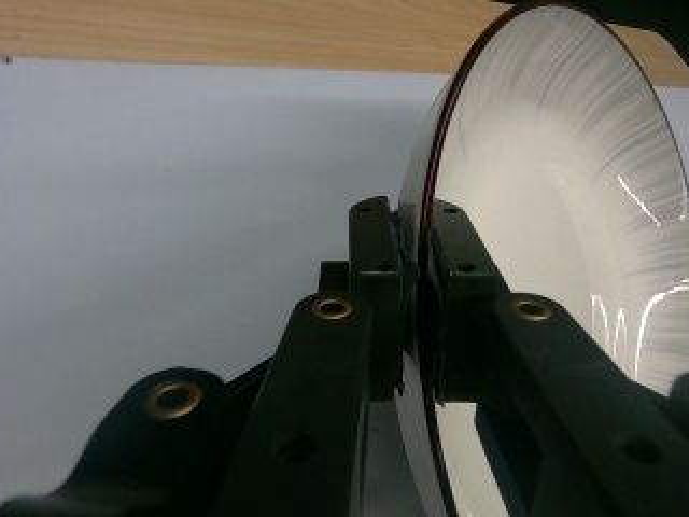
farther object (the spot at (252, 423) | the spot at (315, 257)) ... spot at (315, 257)
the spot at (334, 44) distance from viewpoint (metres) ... 0.26
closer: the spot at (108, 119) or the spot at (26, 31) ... spot at (108, 119)
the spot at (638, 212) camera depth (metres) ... 0.19
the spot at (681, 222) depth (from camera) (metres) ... 0.19
